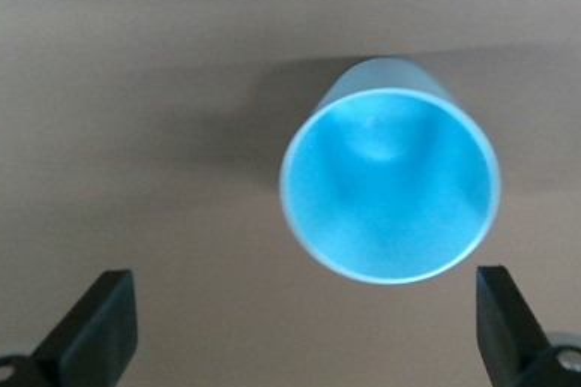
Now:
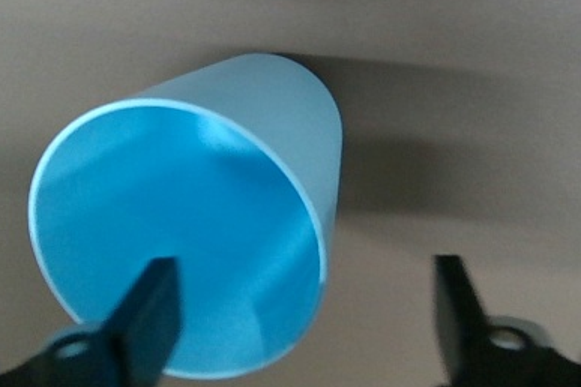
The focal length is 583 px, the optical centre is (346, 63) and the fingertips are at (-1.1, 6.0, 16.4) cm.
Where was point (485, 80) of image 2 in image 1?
[539, 48]
